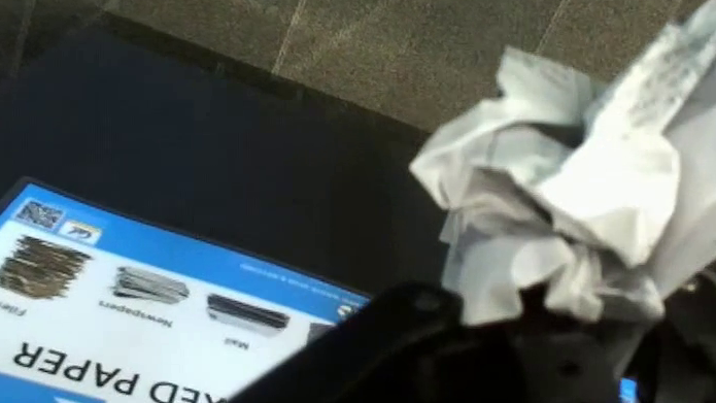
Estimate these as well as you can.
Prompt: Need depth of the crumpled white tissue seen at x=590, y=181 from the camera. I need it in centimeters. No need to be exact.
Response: 12 centimeters

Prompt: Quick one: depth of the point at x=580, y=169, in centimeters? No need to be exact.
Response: 12 centimeters

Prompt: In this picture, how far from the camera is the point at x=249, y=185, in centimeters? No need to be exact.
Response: 71 centimeters

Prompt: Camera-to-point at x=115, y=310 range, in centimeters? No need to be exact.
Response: 51 centimeters

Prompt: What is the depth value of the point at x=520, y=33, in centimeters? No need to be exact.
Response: 97 centimeters

